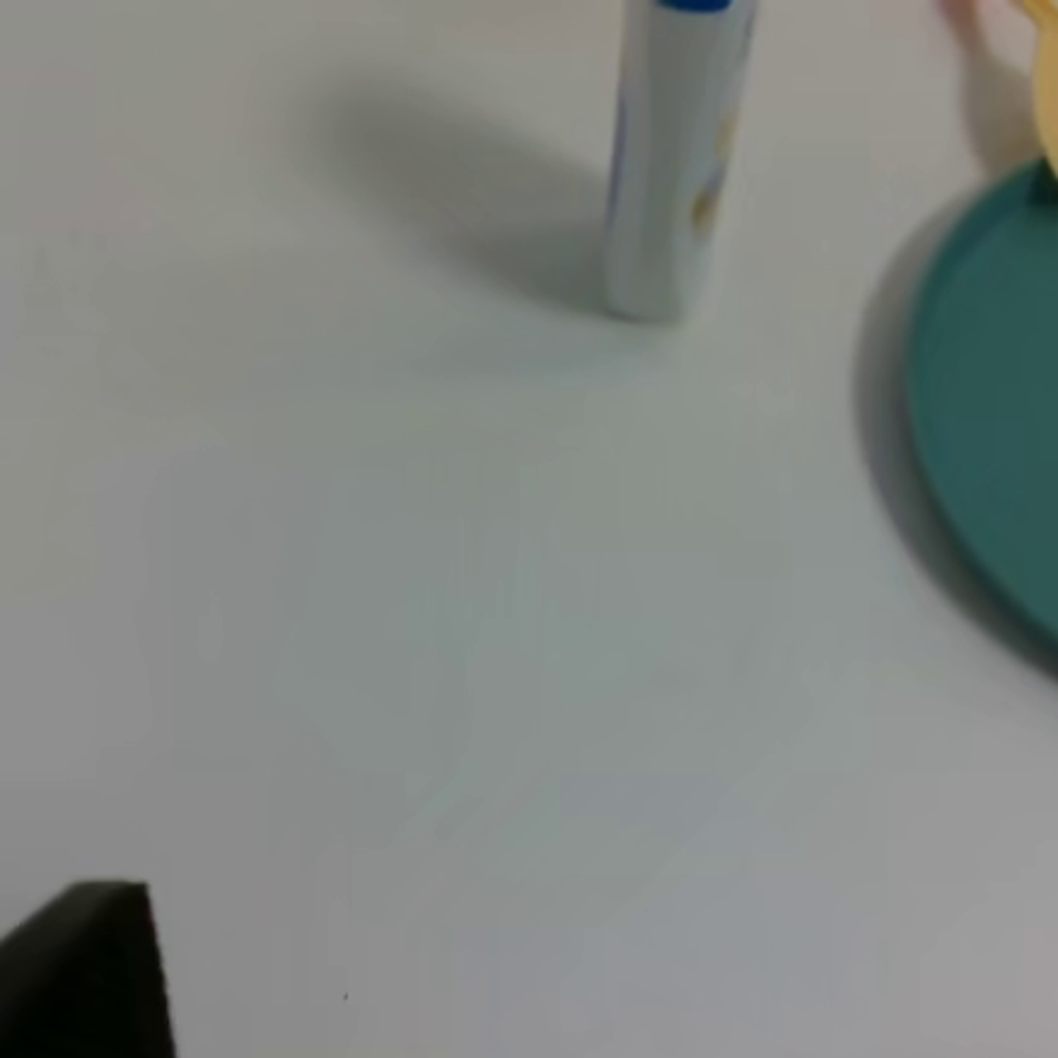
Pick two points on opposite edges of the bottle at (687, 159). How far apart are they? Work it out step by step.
Physical size ≈ 3.0 cm
Edge pixels: (615, 153), (728, 163)
Size in pixels = √((728 − 615)² + (163 − 153)²) = 113 px
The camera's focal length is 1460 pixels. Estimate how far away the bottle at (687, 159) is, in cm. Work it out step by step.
Distance from the camera = focal length × physical size ÷ size in pixels = 1460 × 3.0 ÷ 113 = 38.8 cm
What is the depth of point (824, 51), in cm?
51.4
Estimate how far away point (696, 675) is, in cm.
38.5
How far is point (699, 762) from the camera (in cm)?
37.1
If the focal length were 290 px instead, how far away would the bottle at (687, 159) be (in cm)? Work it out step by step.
Distance from the camera = focal length × physical size ÷ size in pixels = 290 × 3.0 ÷ 113 = 7.7 cm
